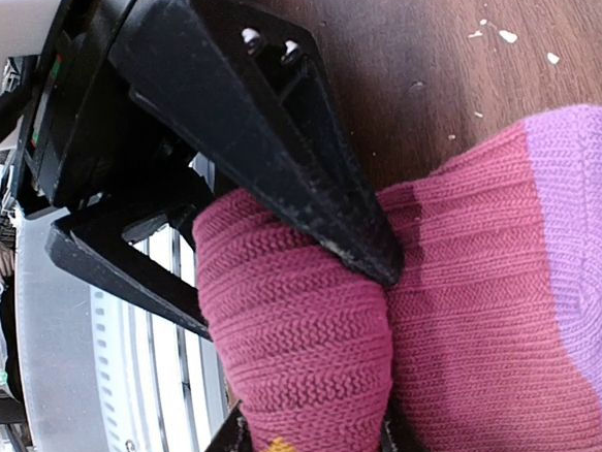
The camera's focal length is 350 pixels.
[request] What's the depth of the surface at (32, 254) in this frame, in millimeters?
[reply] about 361mm
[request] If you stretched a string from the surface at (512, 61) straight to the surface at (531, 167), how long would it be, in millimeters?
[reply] about 40mm
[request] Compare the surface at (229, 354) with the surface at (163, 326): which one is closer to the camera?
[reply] the surface at (229, 354)
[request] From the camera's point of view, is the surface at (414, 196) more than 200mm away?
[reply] no
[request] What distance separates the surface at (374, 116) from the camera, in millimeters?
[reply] about 105mm
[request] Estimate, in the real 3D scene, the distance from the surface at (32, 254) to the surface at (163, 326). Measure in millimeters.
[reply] about 341mm
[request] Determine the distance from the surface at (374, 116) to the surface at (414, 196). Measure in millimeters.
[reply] about 34mm
